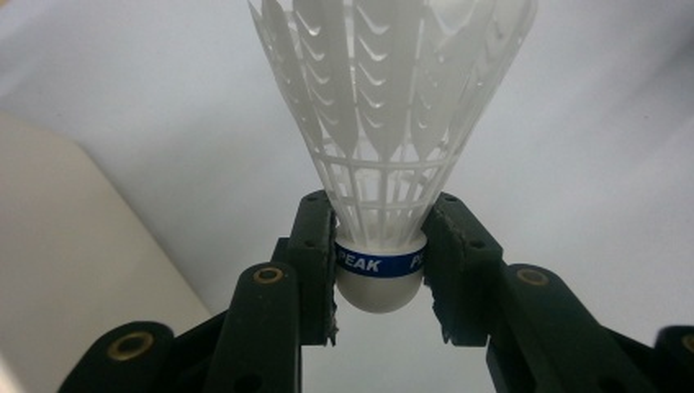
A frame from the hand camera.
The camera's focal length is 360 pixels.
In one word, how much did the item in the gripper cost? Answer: Unknown
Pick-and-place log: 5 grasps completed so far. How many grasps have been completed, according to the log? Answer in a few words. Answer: 5 grasps
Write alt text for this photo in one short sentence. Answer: A dark gripper holds a white shuttlecock with a blue band in front of a pale background.
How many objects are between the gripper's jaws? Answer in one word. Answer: One
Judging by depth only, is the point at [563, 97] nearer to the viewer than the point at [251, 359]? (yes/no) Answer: No.
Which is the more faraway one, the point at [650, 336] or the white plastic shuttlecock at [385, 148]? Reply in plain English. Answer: Of the point at [650, 336] and the white plastic shuttlecock at [385, 148], the camera is farther from the point at [650, 336].
